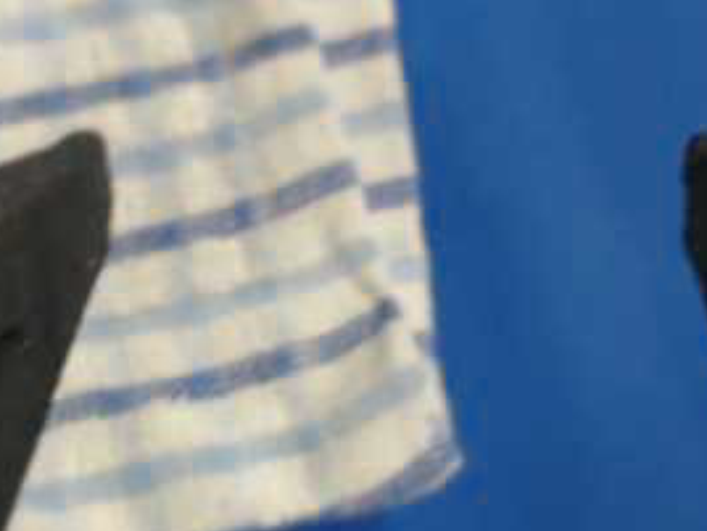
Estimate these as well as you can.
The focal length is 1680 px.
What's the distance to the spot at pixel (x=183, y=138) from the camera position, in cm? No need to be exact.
about 28 cm
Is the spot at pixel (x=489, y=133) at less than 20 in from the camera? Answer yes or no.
yes
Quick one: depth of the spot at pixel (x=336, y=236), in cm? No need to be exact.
about 27 cm
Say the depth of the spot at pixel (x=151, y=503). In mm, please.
about 255 mm
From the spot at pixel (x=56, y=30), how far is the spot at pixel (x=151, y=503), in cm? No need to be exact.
about 8 cm
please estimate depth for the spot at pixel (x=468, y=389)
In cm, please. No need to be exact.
about 28 cm
